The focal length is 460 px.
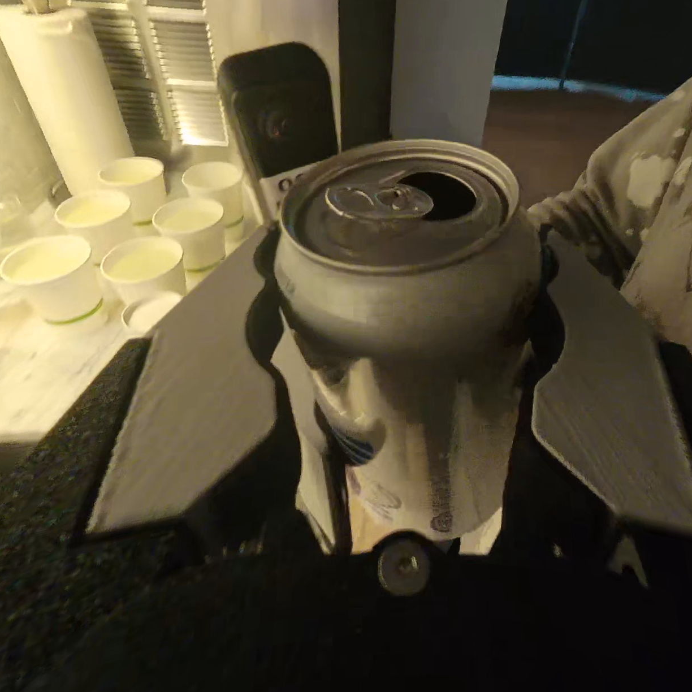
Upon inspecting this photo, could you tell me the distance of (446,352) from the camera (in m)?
0.10

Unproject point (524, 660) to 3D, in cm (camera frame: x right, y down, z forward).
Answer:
(1.8, 3.0, 4.8)

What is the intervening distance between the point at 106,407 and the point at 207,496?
27 millimetres

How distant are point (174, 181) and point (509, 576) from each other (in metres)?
1.01

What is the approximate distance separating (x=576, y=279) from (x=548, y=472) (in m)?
0.05

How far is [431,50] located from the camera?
1.54 meters

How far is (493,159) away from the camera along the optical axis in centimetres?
10.6

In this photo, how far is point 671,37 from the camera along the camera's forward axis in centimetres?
324.9

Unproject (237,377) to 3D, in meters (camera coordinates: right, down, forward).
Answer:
(-0.018, 0.005, 0.087)

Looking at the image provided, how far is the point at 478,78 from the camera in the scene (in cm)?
161.2

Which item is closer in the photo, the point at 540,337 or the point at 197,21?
the point at 540,337

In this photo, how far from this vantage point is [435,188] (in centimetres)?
10.7

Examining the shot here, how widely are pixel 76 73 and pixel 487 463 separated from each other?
83.2 cm

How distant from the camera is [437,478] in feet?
0.43

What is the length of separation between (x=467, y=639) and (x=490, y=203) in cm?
8.1

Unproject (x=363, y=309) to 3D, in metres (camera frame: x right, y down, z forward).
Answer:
(0.005, -0.008, 0.095)

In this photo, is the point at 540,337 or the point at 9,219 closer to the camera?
the point at 540,337

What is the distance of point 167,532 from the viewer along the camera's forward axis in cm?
6.8

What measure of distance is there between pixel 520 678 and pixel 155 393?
0.219 ft

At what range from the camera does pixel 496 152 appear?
9.461ft
